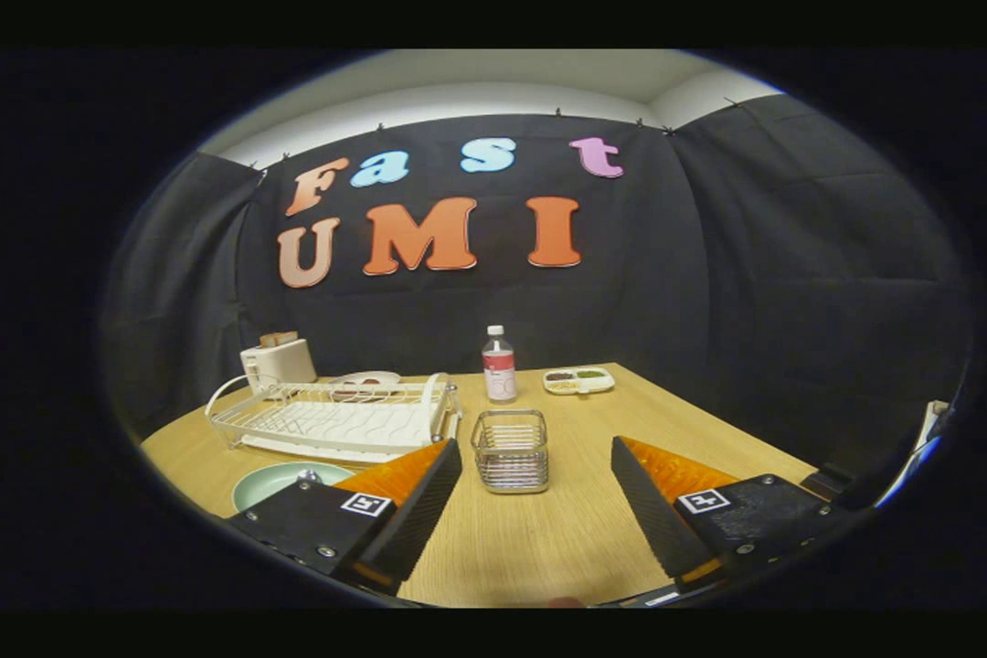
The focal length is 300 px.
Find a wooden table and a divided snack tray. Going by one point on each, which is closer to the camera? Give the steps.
Wooden table: at (565, 539), depth: about 22.7 cm
Divided snack tray: at (578, 379), depth: about 68.7 cm
Depths: 22.7 < 68.7
Answer: wooden table
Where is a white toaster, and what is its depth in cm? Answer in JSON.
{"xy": [277, 362], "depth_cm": 55.2}
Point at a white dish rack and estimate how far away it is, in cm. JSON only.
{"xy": [336, 418], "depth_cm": 48.4}
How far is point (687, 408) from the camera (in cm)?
51.0
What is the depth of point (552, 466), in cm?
36.5
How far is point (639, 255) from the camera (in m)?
0.85
